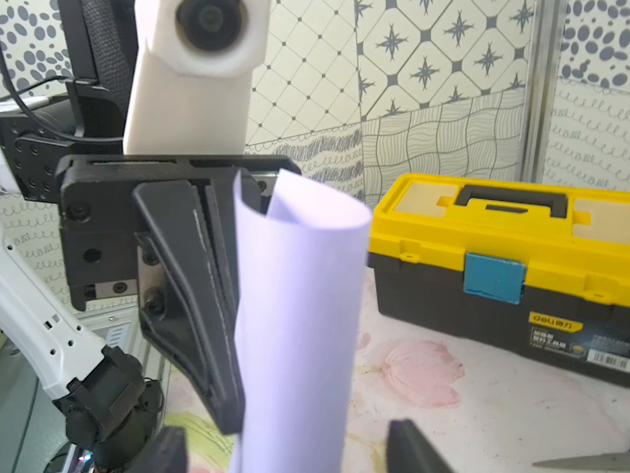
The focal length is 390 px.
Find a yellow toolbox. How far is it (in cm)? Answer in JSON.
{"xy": [548, 271], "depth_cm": 44.6}
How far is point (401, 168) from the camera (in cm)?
74.6
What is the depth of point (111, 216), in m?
0.144
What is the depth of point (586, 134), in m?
0.649
